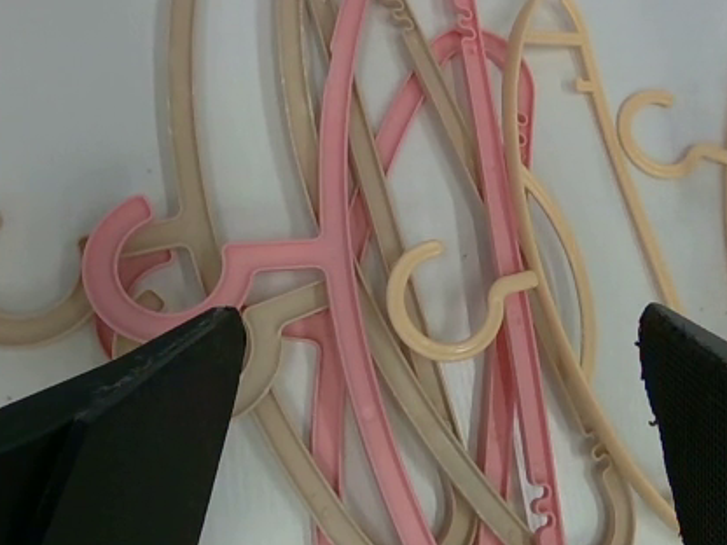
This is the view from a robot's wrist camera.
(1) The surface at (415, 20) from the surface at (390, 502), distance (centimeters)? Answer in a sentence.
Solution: The segment joining the surface at (415, 20) and the surface at (390, 502) has a length of 28.4 cm.
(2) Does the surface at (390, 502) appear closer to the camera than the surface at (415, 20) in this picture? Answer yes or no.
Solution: Yes.
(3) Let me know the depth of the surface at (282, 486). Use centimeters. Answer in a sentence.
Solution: The z-distance from the camera to the surface at (282, 486) is 35.8 cm.
